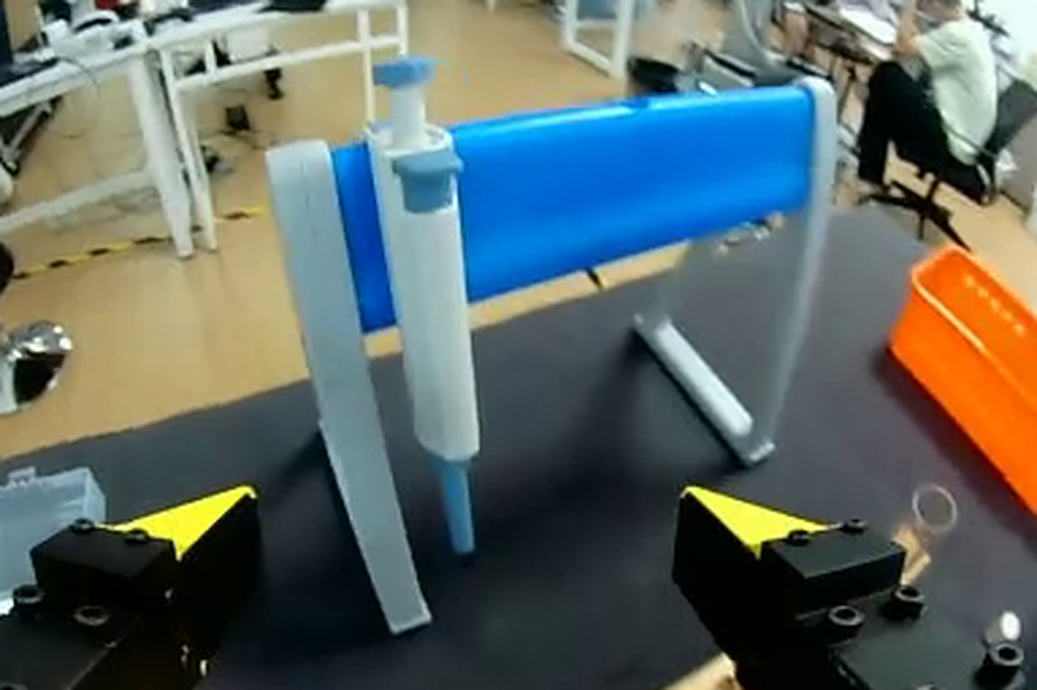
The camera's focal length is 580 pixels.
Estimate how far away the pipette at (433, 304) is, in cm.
19.1
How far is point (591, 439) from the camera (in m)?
0.416
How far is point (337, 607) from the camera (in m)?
0.315
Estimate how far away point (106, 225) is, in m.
1.925
